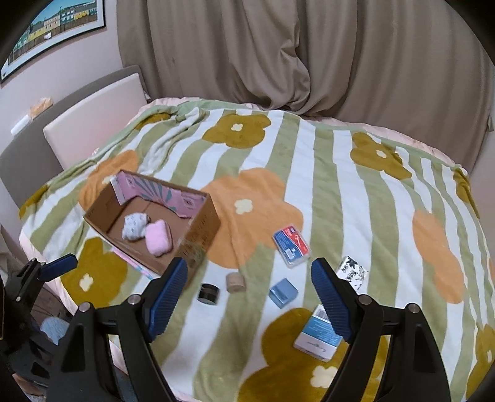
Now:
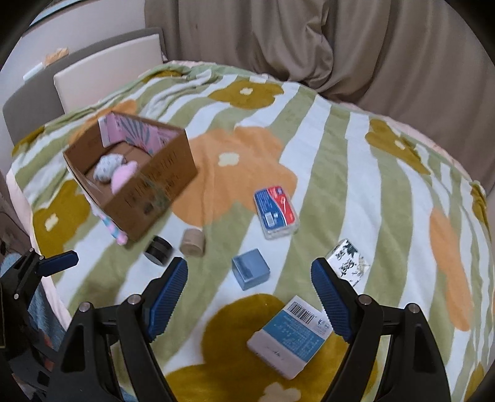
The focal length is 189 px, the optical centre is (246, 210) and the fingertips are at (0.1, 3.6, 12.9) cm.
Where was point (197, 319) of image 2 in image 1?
[253, 336]
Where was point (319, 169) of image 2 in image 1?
[318, 202]
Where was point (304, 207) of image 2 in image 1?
[312, 238]
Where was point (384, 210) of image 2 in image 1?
[374, 226]
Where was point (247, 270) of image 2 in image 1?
[283, 295]
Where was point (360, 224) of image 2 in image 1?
[357, 241]
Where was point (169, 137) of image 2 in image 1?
[194, 199]
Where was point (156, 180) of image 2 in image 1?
[196, 240]
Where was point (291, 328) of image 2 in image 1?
[321, 327]
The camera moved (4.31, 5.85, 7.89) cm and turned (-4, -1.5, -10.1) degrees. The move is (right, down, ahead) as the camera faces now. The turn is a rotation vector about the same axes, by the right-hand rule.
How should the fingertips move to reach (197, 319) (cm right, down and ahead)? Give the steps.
Same point in image 1: (253, 336)
Lens distortion: too large to triangulate
Depth by eye ≈ 19.8 cm
Right of the camera ≈ -6.0 cm
Down from the camera ≈ 13.3 cm
Offset = (right, down, depth) - fingertips = (-6.0, 13.3, 19.8) - (0.1, 3.6, 12.9) = (-6.1, 9.7, 6.9) cm
Between the fingers? no
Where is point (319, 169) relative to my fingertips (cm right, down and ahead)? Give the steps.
Same point in image 1: (318, 202)
Lens distortion: too large to triangulate
Depth by eye ≈ 32.7 cm
Right of the camera ≈ 13.4 cm
Down from the camera ≈ -7.6 cm
Offset = (right, down, depth) - fingertips = (13.4, -7.6, 32.7) - (0.1, 3.6, 12.9) = (13.3, -11.2, 19.8) cm
Between the fingers? no
